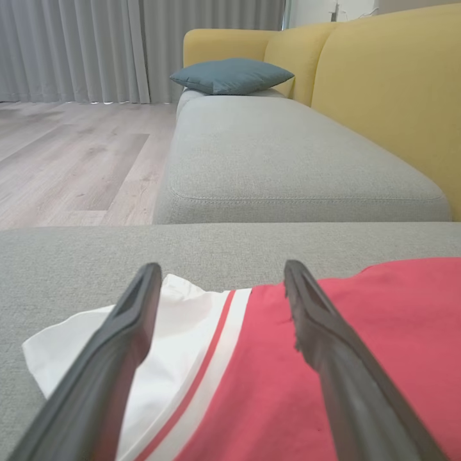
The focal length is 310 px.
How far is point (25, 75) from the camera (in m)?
3.165
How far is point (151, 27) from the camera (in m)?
3.026
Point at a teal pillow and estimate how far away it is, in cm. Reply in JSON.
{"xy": [236, 75], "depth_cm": 148.1}
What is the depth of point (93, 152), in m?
1.822
